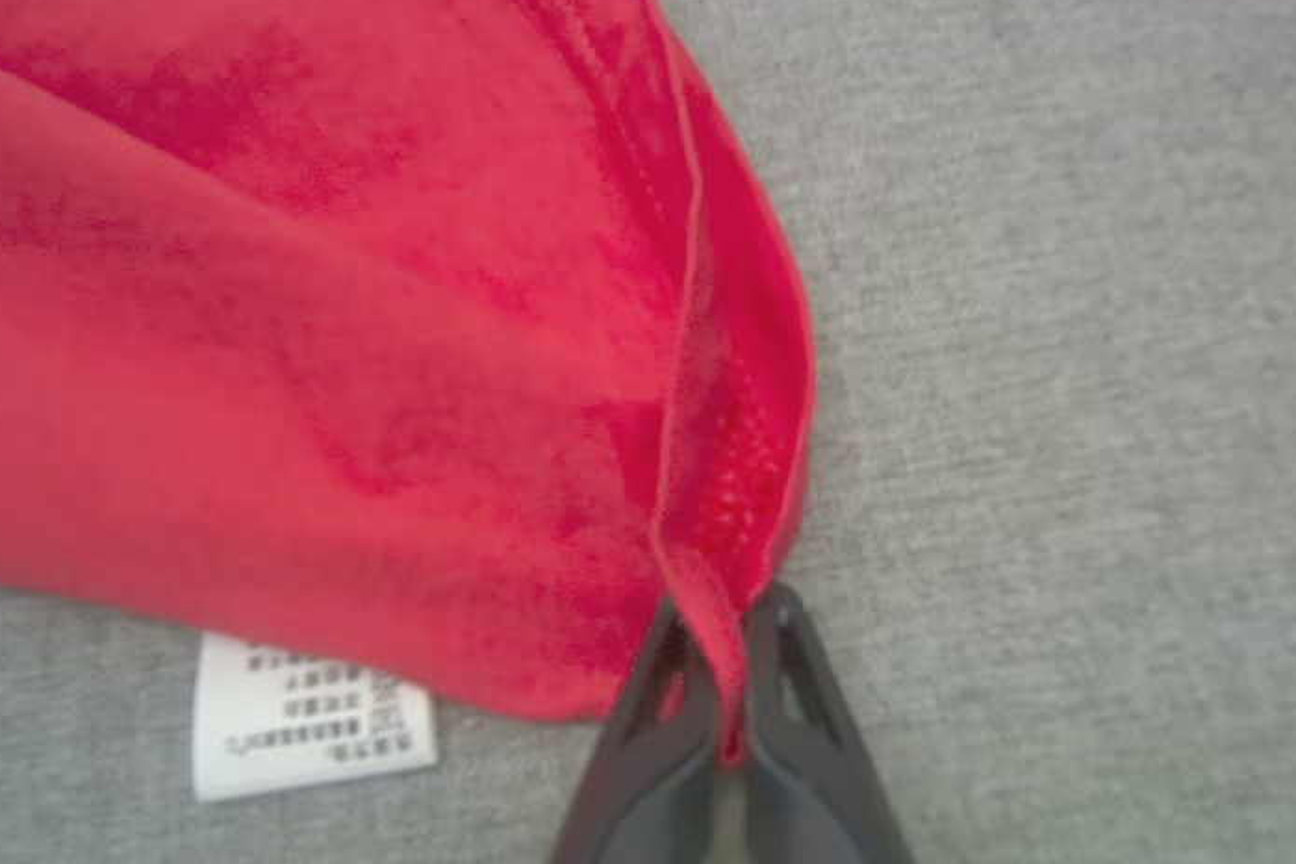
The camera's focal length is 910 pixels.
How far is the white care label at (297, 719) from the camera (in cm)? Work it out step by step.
Real size ~ 2.7 cm
Edge pixels: (191, 719), (434, 719)
Size in pixels = 434 - 191 = 243 px
Depth = focal length * real size / size in pixels = 910 * 2.7 / 243 = 10.1 cm
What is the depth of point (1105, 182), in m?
0.112
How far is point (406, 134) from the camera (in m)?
0.118
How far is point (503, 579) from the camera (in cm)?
9.7
